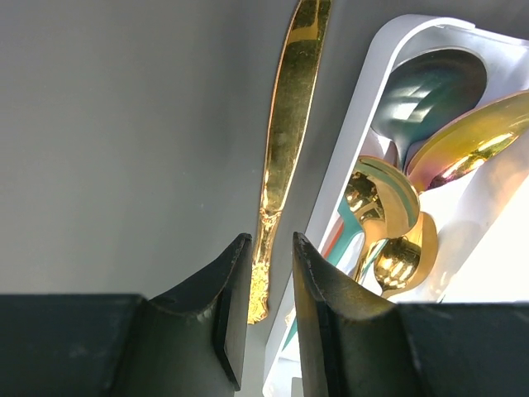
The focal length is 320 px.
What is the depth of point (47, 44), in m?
0.154
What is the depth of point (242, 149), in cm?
17.8
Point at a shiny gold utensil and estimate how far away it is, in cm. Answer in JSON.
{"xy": [303, 43], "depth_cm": 14.8}
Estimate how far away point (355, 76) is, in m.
0.155
